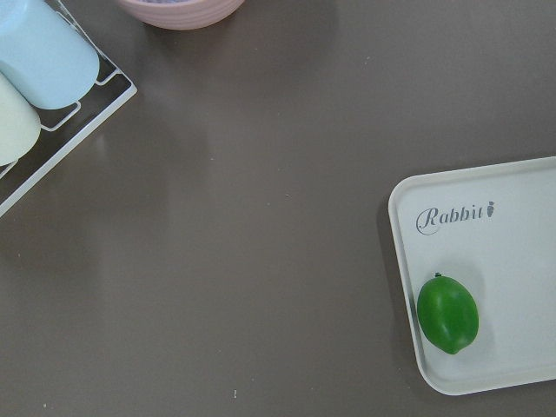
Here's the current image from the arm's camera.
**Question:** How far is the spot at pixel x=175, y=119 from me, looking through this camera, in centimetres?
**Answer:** Around 44.5cm.

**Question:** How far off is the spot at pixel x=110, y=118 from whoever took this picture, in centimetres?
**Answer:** Around 44.4cm.

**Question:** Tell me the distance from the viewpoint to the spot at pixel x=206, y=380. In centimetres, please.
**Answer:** Around 40.0cm.

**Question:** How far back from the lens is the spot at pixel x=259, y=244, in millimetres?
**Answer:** Around 423mm.

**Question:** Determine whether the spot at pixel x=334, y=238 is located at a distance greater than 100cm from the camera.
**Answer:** No.

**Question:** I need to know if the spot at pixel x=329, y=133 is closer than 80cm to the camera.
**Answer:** Yes.

